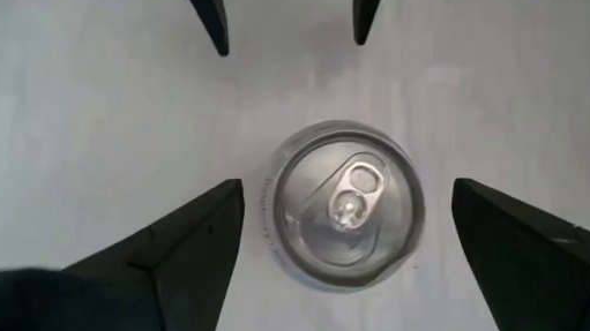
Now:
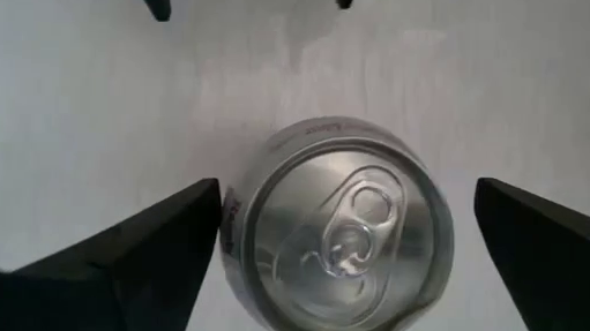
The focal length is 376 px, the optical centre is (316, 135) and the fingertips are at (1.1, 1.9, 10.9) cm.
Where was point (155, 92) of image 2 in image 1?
[212, 116]
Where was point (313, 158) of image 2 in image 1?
[322, 147]
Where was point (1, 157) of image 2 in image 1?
[85, 168]
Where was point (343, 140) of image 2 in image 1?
[342, 132]
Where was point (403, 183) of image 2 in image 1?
[387, 164]
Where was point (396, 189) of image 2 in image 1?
[382, 168]
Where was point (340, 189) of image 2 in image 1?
[341, 168]
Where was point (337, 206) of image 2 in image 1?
[339, 180]
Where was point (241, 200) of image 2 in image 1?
[271, 177]
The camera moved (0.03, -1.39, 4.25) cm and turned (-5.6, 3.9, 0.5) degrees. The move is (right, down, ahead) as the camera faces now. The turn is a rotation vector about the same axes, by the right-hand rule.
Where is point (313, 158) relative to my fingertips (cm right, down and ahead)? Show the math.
Match in image 1: (322, 147)
Lens distortion: small
Without the rotation = (322, 147) rotated by (5.6, -3.9, -0.5) degrees = (296, 110)
Disparity in y = 110 - 158 = -48 px
Pixels from centre = 110 - 135 = -25 px
Depth = (focal length · move down - pixels from centre · move ahead) / disparity = (376 · (-1.39) - (-25) · 4.25) / (-48) = (-522.64 - (-106.25)) / (-48) = -416.39 / (-48) = 8.7 cm
Right of the camera = (x - centre x) · depth / focal length = (313 - 316) · 8.7 / 376 = -0.1 cm
Down from the camera = (y - centre y) · depth / focal length = (158 - 135) · 8.7 / 376 = 0.5 cm
From the fingertips = (right, down, depth) - fingertips = (-0.1, 0.5, 8.7) - (1.1, 1.9, 10.9) = (-1.2, -1.4, -2.2) cm
Between the fingers? no
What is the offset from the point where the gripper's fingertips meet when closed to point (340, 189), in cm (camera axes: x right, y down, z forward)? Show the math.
Match in image 1: (341, 168)
Lens distortion: small
Without the rotation = (341, 168) rotated by (5.6, -3.9, -0.5) degrees = (315, 131)
Disparity in y = 131 - 189 = -58 px
Pixels from centre = 131 - 135 = -4 px
Depth = (focal length · move down - pixels from centre · move ahead) / disparity = (376 · (-1.39) - (-4) · 4.25) / (-58) = (-522.64 - (-17)) / (-58) = -505.64 / (-58) = 8.7 cm
Right of the camera = (x - centre x) · depth / focal length = (340 - 316) · 8.7 / 376 = 0.6 cm
Down from the camera = (y - centre y) · depth / focal length = (189 - 135) · 8.7 / 376 = 1.2 cm
From the fingertips = (right, down, depth) - fingertips = (0.6, 1.2, 8.7) - (1.1, 1.9, 10.9) = (-0.5, -0.7, -2.2) cm
Between the fingers? maybe
